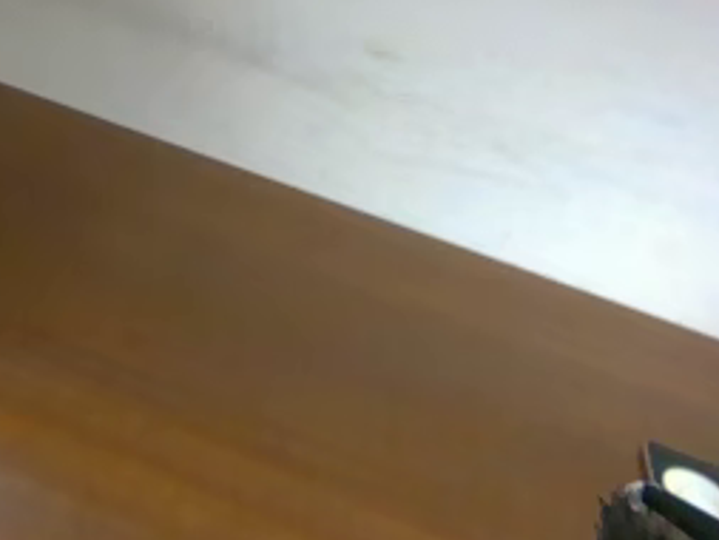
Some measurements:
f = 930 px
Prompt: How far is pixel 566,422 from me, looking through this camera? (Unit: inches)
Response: 32 in

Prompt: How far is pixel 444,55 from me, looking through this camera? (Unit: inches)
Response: 36 in

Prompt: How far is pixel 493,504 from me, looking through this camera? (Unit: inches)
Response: 27 in

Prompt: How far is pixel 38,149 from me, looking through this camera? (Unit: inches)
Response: 35 in

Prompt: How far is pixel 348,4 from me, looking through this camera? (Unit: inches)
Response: 35 in

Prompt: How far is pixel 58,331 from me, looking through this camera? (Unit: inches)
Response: 26 in

